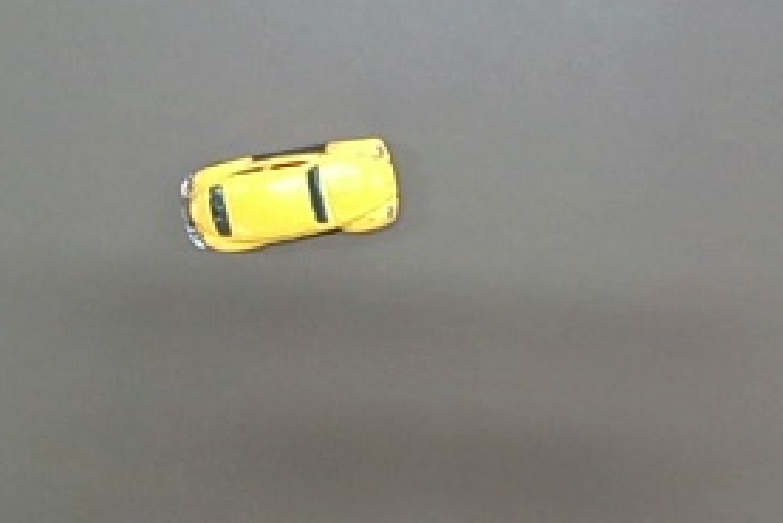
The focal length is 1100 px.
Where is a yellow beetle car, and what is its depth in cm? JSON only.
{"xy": [340, 185], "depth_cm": 54.3}
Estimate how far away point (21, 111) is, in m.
0.562
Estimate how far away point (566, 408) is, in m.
0.591
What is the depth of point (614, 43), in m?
0.562
